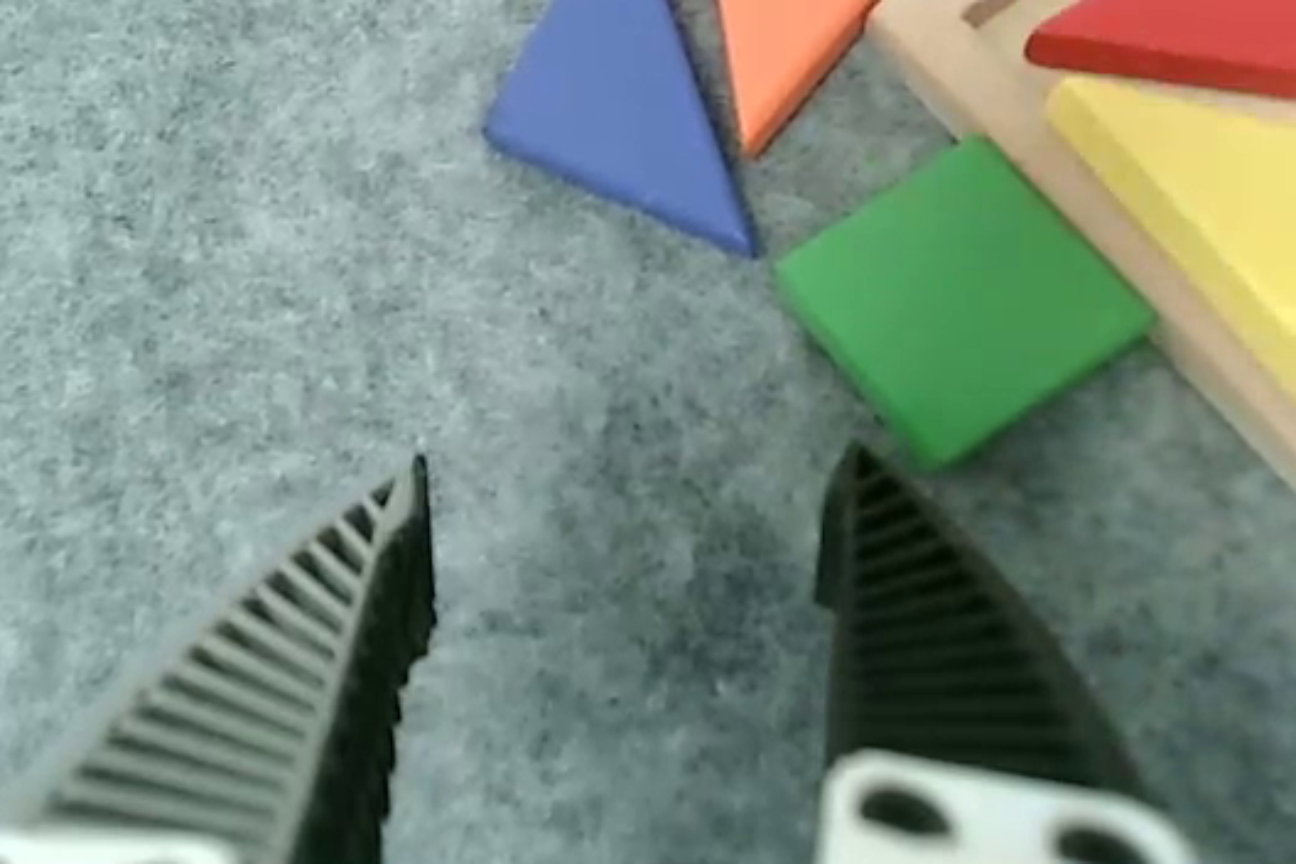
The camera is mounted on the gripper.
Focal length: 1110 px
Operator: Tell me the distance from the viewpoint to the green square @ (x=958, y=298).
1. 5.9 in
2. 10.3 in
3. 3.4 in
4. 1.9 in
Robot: 1
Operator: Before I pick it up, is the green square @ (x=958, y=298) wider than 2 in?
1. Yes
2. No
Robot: 2
